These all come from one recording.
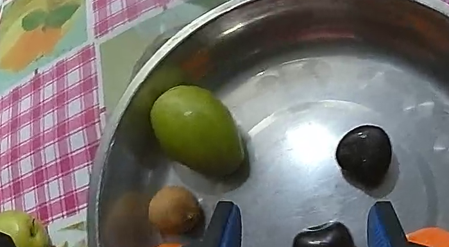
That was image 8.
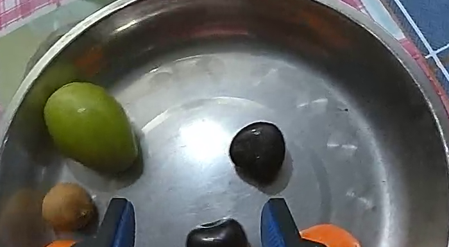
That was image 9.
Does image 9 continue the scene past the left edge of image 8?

no

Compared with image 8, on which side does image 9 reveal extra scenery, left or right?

right

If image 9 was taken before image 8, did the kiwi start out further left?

yes

